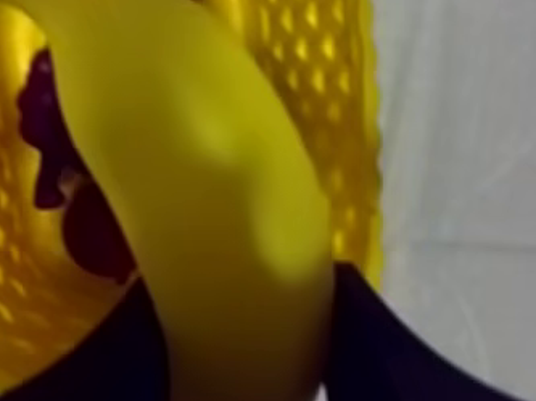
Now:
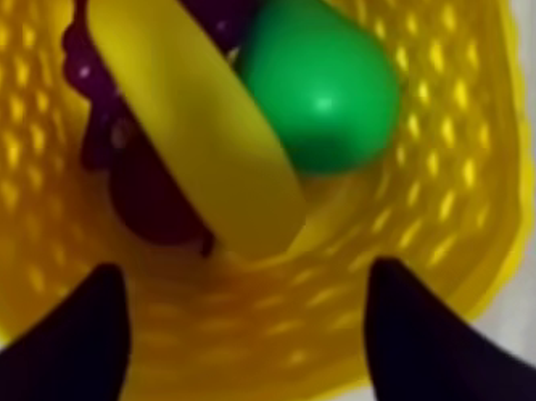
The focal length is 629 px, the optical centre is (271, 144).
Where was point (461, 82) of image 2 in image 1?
[339, 166]
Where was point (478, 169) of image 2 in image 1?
[347, 239]
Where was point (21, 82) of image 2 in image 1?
out of view
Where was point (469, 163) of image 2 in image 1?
[341, 232]
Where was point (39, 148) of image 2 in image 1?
out of view
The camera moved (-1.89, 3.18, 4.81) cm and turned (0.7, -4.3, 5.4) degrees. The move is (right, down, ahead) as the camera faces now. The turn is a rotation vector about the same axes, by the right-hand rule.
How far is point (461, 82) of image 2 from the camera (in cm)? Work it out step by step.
In image 1: (339, 166)
Lens distortion: too large to triangulate
Depth ≈ 22.4 cm
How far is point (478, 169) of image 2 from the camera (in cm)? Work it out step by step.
In image 1: (347, 239)
Lens distortion: too large to triangulate
Depth ≈ 22.6 cm
